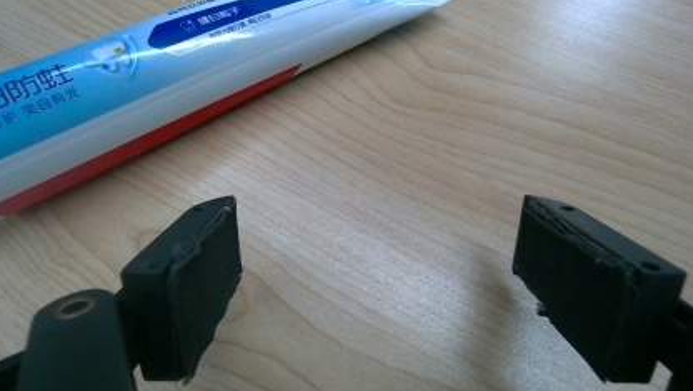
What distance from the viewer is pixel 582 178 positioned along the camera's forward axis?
0.419 feet

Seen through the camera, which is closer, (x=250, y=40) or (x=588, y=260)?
(x=588, y=260)

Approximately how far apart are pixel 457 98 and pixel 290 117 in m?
0.067

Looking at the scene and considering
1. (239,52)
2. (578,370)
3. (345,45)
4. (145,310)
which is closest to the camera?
(145,310)

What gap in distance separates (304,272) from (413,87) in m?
0.087

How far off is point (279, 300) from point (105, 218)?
0.067 m

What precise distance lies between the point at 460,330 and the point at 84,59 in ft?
0.455

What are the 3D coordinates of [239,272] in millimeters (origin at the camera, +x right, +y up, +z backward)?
(-29, -21, -98)

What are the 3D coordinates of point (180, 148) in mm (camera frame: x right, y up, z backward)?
(-62, 18, -135)

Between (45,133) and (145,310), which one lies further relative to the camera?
(45,133)

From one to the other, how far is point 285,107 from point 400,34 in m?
0.065

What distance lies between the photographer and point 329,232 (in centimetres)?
11.9

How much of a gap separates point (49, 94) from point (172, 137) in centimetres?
3.6

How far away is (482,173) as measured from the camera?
12.9cm

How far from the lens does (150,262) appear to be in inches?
2.44

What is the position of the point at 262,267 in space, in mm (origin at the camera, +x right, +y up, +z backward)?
(-26, -22, -114)

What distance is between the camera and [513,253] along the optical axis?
0.104 metres

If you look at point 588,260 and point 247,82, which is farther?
point 247,82

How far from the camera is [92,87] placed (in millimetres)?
108

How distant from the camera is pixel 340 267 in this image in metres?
0.114

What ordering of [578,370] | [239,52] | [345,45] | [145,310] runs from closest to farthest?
[145,310] < [578,370] < [239,52] < [345,45]

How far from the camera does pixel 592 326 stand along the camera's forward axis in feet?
0.217

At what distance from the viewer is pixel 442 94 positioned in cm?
14.7
